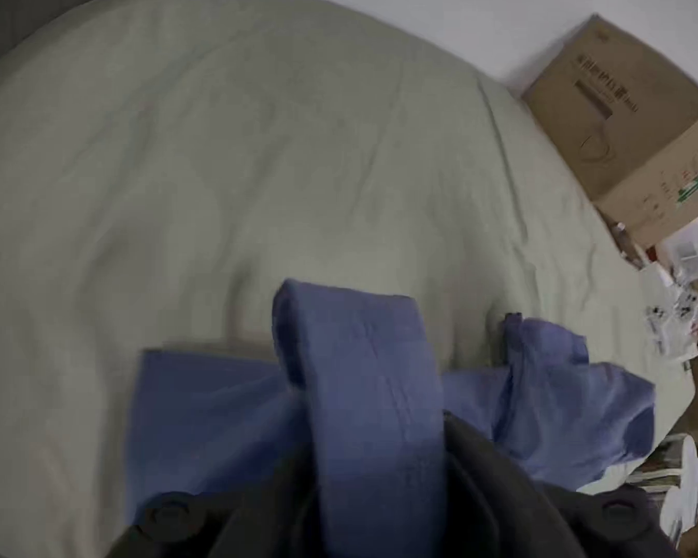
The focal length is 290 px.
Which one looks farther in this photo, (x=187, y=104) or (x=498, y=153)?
(x=498, y=153)

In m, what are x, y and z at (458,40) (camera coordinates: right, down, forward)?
(0.335, -0.814, 0.733)

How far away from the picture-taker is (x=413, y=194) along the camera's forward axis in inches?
10.45

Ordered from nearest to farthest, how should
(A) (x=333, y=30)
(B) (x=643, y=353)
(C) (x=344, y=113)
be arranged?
(C) (x=344, y=113), (B) (x=643, y=353), (A) (x=333, y=30)

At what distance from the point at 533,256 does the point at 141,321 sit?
374 millimetres

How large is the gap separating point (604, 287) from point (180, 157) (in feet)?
1.948

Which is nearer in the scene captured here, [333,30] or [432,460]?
[432,460]

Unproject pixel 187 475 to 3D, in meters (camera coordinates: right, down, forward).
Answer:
(-0.077, 0.087, 0.103)

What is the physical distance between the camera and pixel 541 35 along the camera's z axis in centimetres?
64.2

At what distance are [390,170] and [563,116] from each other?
2.842 ft

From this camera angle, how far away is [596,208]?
58.5 centimetres

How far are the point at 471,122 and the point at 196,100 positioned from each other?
428 millimetres

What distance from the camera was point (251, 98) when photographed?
0.255 meters

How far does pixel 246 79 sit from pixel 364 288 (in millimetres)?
271

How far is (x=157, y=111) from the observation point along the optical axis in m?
0.206

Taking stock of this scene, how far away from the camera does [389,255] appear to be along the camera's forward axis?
21.8cm

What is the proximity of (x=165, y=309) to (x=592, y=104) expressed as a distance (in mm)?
1066

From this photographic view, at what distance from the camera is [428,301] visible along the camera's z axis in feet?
0.690

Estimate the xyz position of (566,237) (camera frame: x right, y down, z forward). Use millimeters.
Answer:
(340, -66, 375)

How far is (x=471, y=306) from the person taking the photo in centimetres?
22.4

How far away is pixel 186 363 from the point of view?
0.133 meters

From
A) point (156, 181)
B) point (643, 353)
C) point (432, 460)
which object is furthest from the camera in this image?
point (643, 353)

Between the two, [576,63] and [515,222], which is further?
[576,63]
